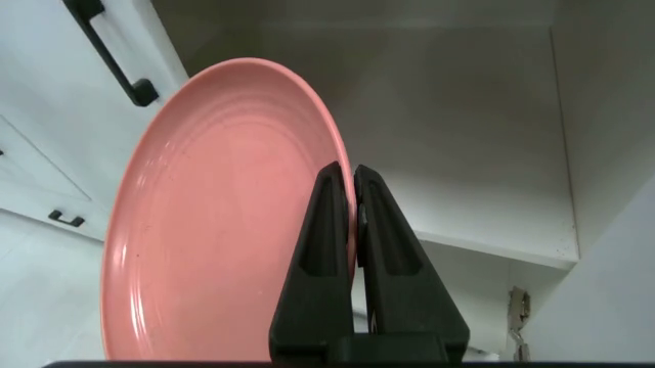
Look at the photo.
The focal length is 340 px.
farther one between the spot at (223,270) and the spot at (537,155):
the spot at (537,155)
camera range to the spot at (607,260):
0.26m
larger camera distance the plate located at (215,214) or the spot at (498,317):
the spot at (498,317)
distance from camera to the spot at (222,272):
0.16m
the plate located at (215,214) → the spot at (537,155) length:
0.38m
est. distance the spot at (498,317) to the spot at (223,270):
0.53m
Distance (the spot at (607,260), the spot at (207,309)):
0.30m
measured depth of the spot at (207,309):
0.16m
